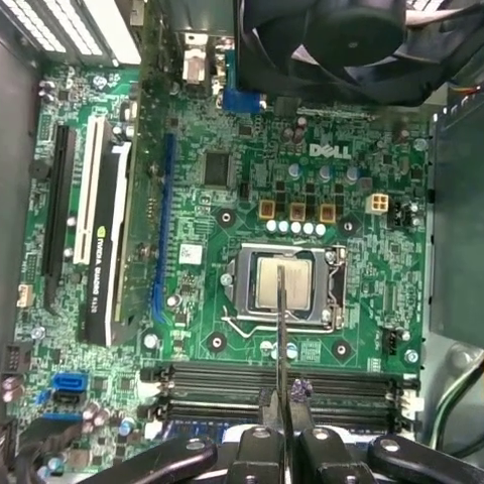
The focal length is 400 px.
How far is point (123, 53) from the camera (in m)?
0.232
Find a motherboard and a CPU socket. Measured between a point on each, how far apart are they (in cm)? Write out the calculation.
Motherboard: pixel (172, 199), depth ≈ 24.3 cm
CPU socket: pixel (314, 269), depth ≈ 23.9 cm
Difference across the image ≈ 9.5 cm
Depth difference = 24.3 - 23.9 = 0.4 cm
Total distance = √(difference across the image² + depth difference²) = √(9.5² + 0.4²) = 9.5 cm
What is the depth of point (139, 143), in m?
0.176
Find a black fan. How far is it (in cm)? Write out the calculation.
Pixel: (325, 50)
Opposite edges: (237, 52), (475, 52)
Apparent size = 475 - 237 = 238 px
Real size ≈ 9.5 cm
Distance = focal length · real size / apparent size = 400 · 9.5 / 238 = 16.0 cm
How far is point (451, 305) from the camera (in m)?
0.230
